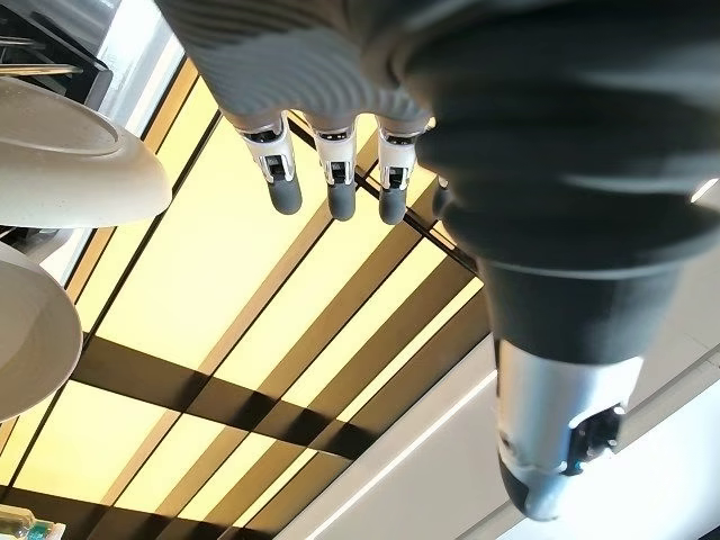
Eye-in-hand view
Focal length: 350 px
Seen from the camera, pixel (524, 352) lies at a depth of 2.8 inches.
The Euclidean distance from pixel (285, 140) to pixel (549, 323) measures 4.4 inches.
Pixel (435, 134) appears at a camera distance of 2.4 inches.
